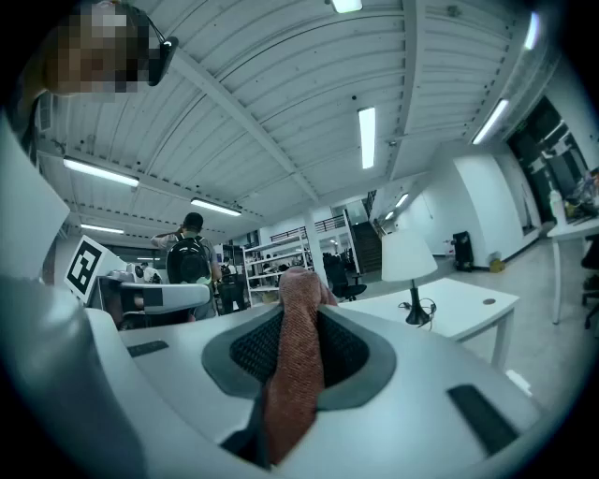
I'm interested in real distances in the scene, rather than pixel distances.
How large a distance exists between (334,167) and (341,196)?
1062 millimetres

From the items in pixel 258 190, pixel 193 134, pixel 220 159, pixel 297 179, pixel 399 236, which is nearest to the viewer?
pixel 399 236

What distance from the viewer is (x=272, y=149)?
180.3 centimetres

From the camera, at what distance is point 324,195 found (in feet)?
12.722

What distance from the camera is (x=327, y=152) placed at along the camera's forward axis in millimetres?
2327

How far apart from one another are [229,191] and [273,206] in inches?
56.19

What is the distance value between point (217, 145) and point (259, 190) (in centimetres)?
143.8

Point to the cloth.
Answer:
[294, 366]

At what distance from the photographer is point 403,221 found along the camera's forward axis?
524.5cm

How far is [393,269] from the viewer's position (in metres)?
0.455

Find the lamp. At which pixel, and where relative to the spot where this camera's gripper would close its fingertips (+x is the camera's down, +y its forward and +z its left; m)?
(410,254), offset (0.013, 0.317, -0.392)

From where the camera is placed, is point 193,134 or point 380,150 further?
point 380,150

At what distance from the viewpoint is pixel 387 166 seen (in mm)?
2906

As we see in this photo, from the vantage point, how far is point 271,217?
445.9cm

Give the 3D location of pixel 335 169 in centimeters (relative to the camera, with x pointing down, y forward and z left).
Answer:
(-144.5, 286.3, -74.8)

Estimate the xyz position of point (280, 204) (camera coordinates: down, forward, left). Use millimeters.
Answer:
(-914, 3976, 596)

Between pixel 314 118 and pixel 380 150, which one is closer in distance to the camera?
pixel 314 118

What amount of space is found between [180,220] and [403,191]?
281.26 inches

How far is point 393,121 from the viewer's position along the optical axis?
1644 millimetres
